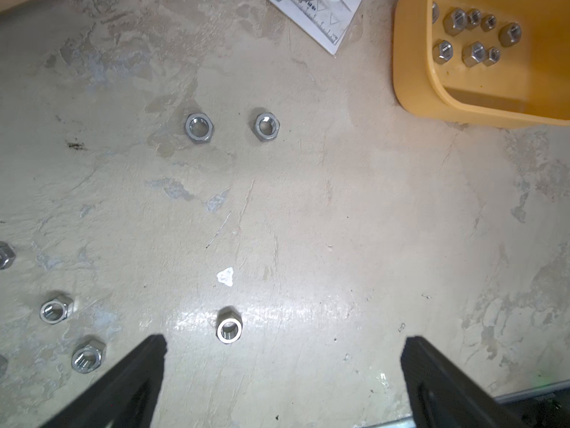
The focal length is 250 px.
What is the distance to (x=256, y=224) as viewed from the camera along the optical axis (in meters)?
0.251

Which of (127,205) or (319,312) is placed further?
(319,312)

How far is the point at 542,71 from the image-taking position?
325mm

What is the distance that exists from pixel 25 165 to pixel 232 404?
10.62 inches

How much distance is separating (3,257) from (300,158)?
25.7 centimetres

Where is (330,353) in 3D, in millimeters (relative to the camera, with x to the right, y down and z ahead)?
(51, 145, 281)

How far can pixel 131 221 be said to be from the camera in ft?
0.729

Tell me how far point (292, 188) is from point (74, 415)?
0.218 m

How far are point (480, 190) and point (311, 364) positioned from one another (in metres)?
0.302

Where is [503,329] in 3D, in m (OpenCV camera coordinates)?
(0.311, 0.153, 0.352)

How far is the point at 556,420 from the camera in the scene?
359 millimetres

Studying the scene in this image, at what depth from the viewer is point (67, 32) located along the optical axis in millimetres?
202

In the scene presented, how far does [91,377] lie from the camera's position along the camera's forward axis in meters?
0.221

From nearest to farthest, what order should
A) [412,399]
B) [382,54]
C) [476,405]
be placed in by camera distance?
[476,405], [412,399], [382,54]

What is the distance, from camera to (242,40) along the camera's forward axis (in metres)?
0.237

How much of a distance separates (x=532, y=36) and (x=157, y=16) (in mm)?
463

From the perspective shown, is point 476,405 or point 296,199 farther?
point 296,199

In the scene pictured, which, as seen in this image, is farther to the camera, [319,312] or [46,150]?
[319,312]

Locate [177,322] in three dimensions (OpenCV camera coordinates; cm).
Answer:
(-10.0, 9.4, 23.7)

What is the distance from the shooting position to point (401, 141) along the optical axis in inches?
11.47

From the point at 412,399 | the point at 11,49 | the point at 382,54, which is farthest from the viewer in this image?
the point at 382,54

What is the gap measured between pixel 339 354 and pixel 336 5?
0.356 metres

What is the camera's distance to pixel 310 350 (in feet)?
0.900
